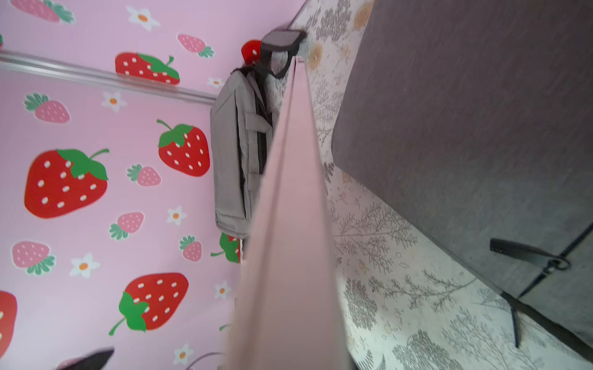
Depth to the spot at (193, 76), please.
68.1 cm
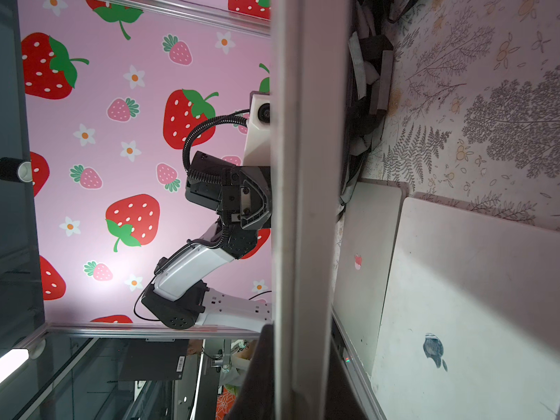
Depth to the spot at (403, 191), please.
35.5 cm
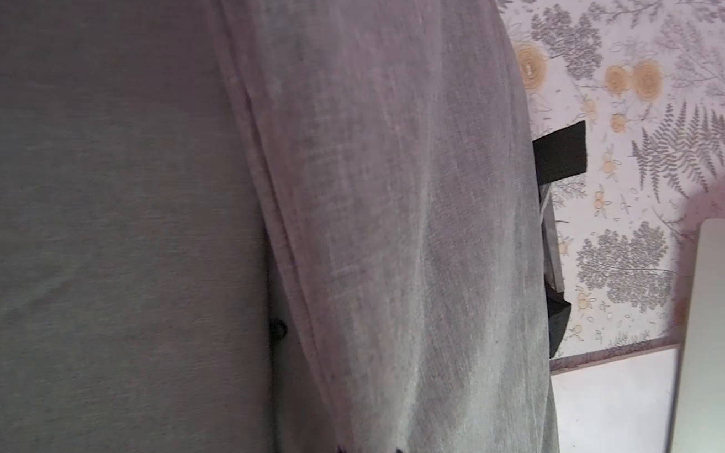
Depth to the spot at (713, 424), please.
35.0 cm
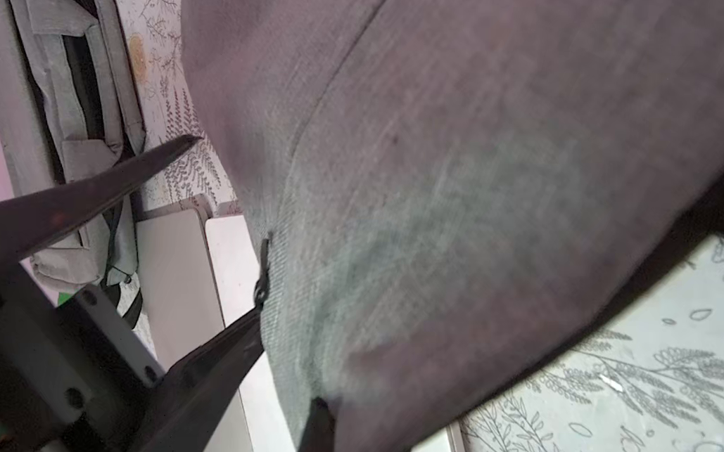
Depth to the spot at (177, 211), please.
43.8 cm
